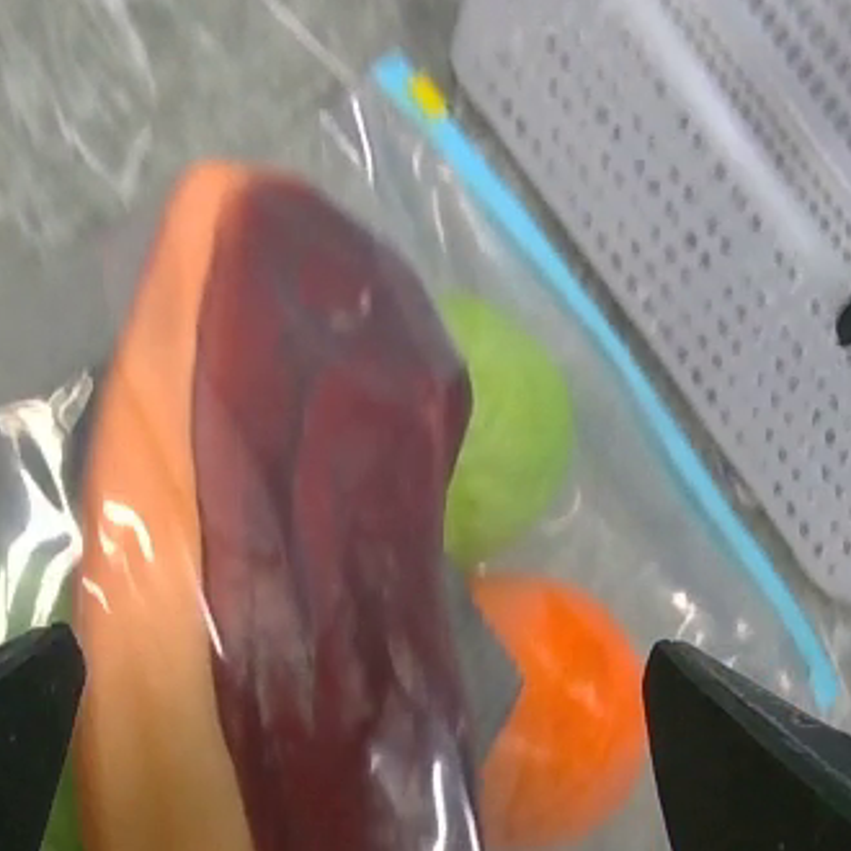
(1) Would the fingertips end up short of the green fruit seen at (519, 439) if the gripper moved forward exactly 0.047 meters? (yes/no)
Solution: Yes.
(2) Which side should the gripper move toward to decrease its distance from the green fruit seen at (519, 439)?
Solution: Right.
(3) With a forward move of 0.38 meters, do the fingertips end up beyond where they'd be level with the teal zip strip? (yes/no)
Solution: Yes.
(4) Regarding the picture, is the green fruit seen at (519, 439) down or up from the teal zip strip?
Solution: Down.
